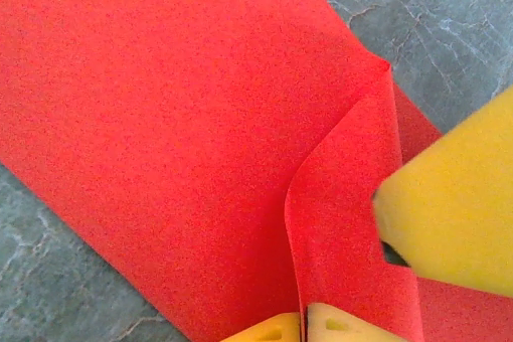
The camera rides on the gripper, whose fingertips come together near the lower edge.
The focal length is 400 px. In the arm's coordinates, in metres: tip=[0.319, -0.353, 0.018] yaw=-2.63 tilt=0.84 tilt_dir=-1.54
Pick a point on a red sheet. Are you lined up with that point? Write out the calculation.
Red sheet: at (186, 103)
Spot straight below the gripper: (305, 327)
Gap right in the image ≈ -0.032 m
Gap up in the image ≈ 0.053 m
Image right, in the arm's axes = (cos(yaw), sin(yaw)) = (cos(-2.63), sin(-2.63)) = (-0.872, -0.490)
Image up, in the arm's axes = (-sin(yaw), cos(yaw)) = (0.490, -0.872)
Move = gap right × image right + gap up × image up = -0.032 × (-0.872, -0.490) + 0.053 × (0.490, -0.872) = (0.054, -0.031) m
Goal = tip + move = (0.319, -0.353) + (0.054, -0.031) = (0.373, -0.384) m
Length of the move = √(0.054² + (-0.031)²) = 0.062 m
Lined up (within 0.02 m)? 0.062 ≥ 0.02, so no
